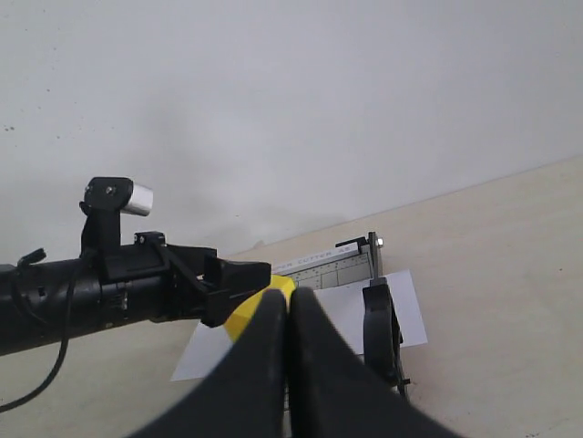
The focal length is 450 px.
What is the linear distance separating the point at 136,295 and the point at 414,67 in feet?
1.511

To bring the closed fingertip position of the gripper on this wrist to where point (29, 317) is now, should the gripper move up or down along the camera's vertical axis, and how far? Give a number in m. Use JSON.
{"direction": "down", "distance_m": 0.041}

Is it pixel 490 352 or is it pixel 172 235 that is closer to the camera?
pixel 490 352

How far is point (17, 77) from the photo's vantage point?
0.652 metres

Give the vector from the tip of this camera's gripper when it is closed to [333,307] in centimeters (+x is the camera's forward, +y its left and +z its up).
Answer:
(36.9, -4.8, -8.6)

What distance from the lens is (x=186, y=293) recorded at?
344 mm

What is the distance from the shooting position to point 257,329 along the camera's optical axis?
0.303 feet

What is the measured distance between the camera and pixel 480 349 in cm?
42.2

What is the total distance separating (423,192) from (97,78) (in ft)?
1.659

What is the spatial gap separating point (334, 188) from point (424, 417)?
2.085 feet

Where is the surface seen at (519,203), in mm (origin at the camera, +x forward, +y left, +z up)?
(596, -302, -4)

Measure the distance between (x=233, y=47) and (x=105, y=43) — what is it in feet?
0.582

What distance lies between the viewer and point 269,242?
75.5cm

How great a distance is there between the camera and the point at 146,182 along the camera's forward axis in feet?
2.357

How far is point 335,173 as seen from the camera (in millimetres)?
685

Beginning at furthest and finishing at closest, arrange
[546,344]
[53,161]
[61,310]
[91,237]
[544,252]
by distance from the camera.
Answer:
[53,161], [544,252], [546,344], [91,237], [61,310]

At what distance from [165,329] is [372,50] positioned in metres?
0.481

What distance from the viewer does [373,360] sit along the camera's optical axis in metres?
0.275

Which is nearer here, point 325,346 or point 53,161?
point 325,346

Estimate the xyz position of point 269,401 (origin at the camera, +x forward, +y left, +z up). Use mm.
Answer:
(68, 3, -30)

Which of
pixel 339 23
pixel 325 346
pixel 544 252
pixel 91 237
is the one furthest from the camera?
pixel 339 23

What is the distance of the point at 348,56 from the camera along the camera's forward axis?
0.601 m

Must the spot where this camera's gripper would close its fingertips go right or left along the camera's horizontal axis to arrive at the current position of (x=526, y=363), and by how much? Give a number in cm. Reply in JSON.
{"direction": "right", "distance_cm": 20.5}

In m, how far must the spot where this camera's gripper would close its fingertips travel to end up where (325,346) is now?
0.035

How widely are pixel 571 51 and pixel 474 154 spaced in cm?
17.2

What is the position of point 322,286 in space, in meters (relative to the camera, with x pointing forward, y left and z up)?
(0.534, -0.039, -0.102)

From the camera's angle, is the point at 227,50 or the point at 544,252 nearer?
the point at 544,252
